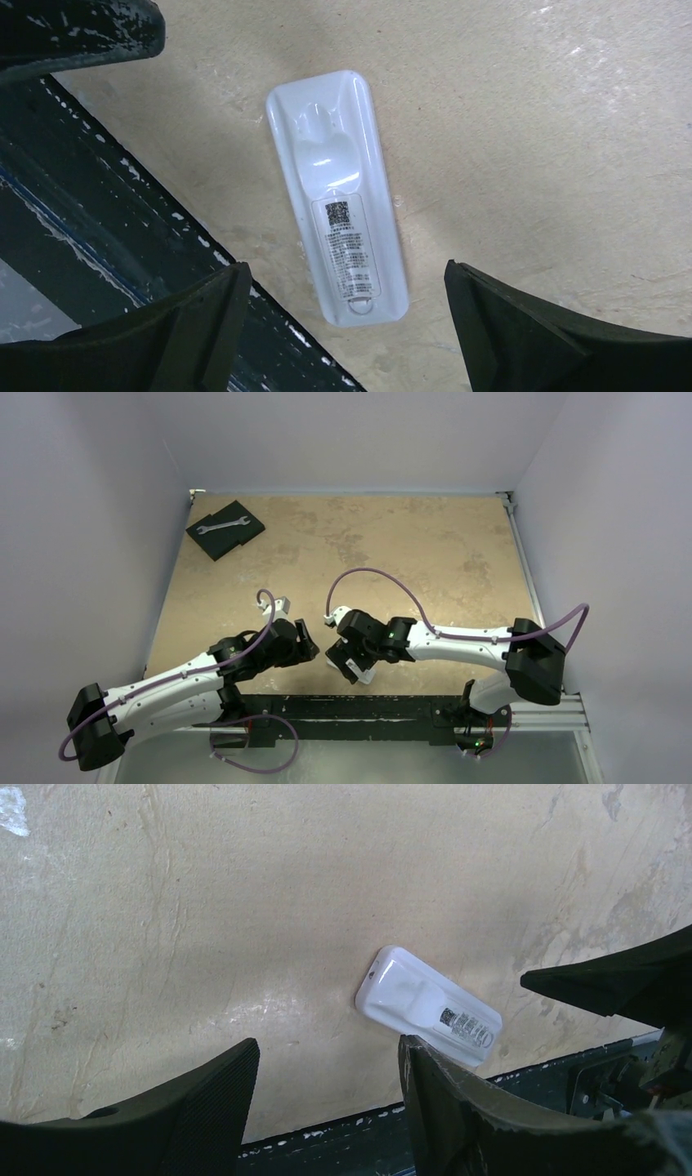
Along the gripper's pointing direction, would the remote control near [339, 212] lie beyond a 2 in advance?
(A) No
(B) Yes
A
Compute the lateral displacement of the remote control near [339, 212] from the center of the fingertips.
0.2 in left
